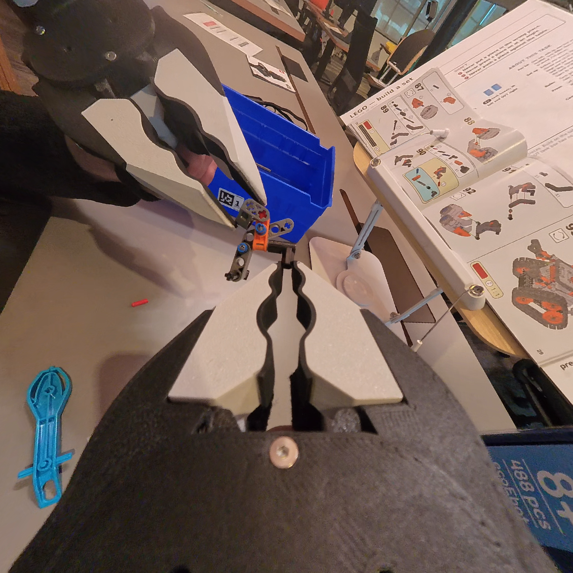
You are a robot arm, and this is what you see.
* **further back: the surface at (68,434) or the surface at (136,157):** the surface at (68,434)
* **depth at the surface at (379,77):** 266 centimeters
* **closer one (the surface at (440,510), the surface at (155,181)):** the surface at (440,510)
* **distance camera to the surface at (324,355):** 8 centimeters
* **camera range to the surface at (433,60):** 34 centimeters
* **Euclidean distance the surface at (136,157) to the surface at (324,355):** 14 centimeters
